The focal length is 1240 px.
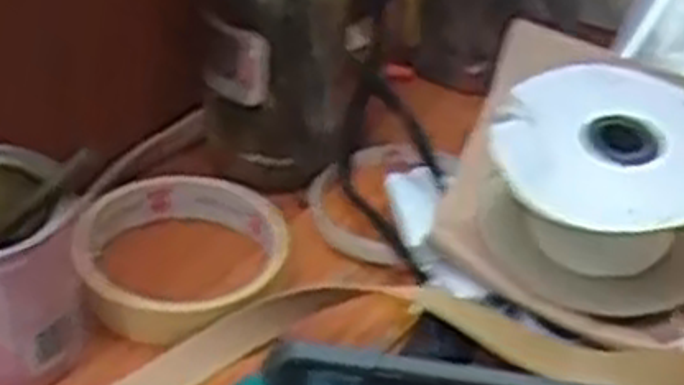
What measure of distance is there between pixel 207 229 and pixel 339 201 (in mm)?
64

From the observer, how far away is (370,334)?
1.661 ft

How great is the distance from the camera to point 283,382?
17.65 inches

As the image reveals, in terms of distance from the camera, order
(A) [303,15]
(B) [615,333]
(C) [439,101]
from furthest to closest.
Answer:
(C) [439,101], (A) [303,15], (B) [615,333]

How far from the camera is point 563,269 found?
0.50 meters

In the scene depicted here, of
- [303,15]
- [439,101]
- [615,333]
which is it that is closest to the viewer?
[615,333]

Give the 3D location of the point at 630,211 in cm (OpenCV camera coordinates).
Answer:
(10.7, 0.7, 45.6)

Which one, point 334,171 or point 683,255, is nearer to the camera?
point 683,255

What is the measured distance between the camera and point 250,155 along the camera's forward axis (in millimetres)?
572

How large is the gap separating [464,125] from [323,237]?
0.440 feet

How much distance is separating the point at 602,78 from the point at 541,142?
5.4 centimetres

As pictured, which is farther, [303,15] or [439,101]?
[439,101]

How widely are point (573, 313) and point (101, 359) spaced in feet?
0.61

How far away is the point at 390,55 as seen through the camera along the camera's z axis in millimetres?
667

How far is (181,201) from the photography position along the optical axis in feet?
1.80

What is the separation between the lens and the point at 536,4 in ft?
2.06

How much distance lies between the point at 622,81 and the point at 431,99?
0.15m

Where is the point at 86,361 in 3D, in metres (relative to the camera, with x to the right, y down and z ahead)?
(-0.101, 0.066, 0.493)

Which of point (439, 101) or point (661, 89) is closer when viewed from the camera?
point (661, 89)

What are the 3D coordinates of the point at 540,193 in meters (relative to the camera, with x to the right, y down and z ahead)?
(0.075, 0.000, 0.467)

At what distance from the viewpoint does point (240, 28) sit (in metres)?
0.54

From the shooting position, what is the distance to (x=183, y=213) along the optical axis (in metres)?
0.55

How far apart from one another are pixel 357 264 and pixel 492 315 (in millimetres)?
75
